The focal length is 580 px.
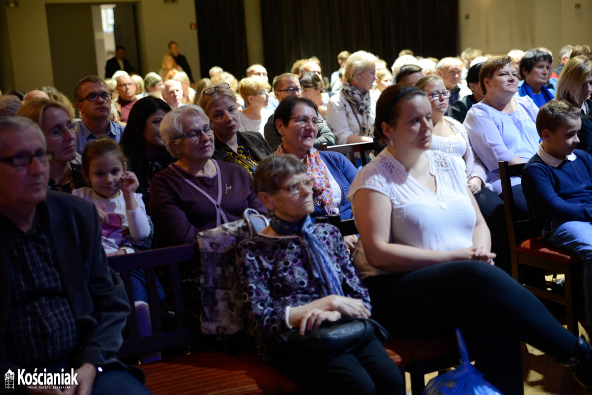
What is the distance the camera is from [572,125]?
9.08 feet

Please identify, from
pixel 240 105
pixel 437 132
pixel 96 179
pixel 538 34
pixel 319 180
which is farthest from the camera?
pixel 538 34

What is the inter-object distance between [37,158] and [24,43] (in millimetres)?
9962

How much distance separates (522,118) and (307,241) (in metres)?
2.41

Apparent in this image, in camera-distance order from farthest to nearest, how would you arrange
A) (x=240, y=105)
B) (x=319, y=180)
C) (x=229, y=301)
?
(x=240, y=105), (x=319, y=180), (x=229, y=301)

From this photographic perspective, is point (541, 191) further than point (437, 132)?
No

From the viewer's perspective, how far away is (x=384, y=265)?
2.05 metres

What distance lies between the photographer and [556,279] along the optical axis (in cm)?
356

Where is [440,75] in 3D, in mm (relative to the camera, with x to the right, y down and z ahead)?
(1470, -1241, 5887)

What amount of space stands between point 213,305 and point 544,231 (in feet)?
5.79

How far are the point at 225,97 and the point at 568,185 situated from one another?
70.2 inches

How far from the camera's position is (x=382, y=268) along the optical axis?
6.82 ft

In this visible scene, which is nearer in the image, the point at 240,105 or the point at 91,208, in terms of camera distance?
the point at 91,208

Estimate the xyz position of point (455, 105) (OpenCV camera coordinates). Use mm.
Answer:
(1252, -720, 4535)

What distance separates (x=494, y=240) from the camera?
10.5 ft

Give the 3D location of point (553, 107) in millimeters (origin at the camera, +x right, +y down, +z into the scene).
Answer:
(1261, -443, 2834)

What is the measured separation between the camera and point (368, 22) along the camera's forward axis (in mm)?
11969

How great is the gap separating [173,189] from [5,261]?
939mm

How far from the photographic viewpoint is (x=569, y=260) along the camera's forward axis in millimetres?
2635

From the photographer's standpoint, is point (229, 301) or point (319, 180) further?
point (319, 180)

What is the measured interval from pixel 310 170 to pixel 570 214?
124 centimetres

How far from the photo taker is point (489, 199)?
3.23 metres

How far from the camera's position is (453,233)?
2105mm
